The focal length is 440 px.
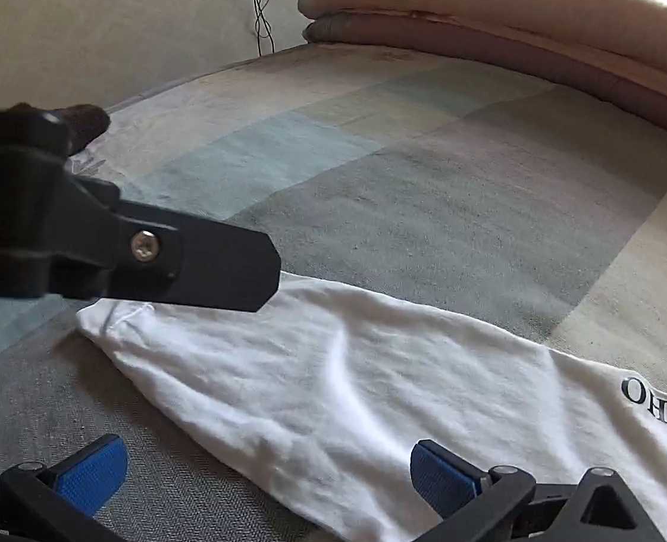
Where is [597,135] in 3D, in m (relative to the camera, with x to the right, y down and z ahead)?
(0.316, -0.170, 0.443)

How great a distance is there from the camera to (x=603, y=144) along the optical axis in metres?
0.421

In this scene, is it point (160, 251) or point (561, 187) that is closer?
point (160, 251)

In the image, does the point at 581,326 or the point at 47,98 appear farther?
the point at 47,98

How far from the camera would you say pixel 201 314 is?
25.2 cm

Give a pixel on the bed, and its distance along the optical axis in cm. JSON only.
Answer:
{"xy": [434, 198], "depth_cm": 34.1}

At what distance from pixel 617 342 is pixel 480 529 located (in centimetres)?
19.6

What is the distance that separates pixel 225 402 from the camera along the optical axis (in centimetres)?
20.0

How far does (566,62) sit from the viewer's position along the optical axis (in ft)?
1.913

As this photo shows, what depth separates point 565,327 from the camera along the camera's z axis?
0.222 meters

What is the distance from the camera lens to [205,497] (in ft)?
0.536

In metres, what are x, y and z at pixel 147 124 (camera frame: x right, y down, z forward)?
(-0.282, -0.241, 0.631)

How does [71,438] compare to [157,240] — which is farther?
[71,438]

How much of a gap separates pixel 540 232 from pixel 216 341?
231mm

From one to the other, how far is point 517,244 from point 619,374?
11.8 cm

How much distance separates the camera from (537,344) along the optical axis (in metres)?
0.211

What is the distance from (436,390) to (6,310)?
333 millimetres

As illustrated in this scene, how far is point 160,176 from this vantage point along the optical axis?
440mm
